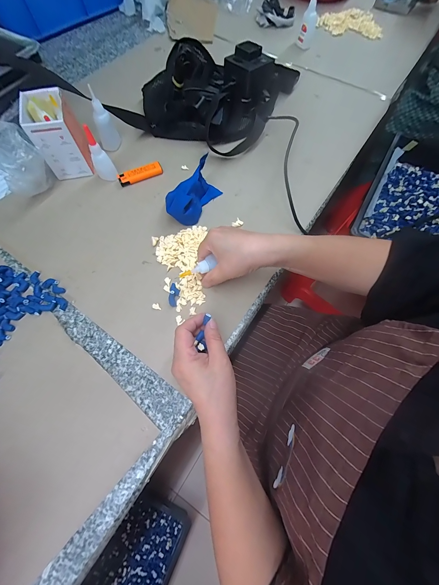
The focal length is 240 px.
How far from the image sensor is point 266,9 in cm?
65.5

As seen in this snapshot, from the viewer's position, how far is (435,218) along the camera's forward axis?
0.645 metres

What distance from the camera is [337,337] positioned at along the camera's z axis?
0.427 meters

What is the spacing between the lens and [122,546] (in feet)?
2.631

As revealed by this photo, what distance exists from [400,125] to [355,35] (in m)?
0.307

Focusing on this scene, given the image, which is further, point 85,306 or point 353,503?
point 85,306

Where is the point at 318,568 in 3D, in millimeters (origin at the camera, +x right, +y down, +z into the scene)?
(69, 193, 167)

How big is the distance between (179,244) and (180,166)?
0.591ft

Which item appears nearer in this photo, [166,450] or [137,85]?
[166,450]

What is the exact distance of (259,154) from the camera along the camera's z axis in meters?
0.463

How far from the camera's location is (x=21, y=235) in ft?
1.308

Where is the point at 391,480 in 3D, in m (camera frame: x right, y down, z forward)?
(0.111, 0.122, 0.155)

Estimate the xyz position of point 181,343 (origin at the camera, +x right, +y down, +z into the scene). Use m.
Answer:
(-0.042, 0.057, 0.267)

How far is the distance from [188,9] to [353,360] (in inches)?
39.90

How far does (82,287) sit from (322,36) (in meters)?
0.878

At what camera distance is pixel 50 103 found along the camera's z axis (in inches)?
15.64

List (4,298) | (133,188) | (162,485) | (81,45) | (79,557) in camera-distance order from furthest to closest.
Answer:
1. (162,485)
2. (81,45)
3. (133,188)
4. (4,298)
5. (79,557)

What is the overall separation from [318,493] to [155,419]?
0.188 metres

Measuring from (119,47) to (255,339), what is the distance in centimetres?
83.1

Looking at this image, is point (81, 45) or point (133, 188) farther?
point (81, 45)

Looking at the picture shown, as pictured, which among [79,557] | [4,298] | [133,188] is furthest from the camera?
[133,188]

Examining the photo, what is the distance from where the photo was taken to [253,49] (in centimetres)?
46.3

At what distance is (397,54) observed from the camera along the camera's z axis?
1.988 feet
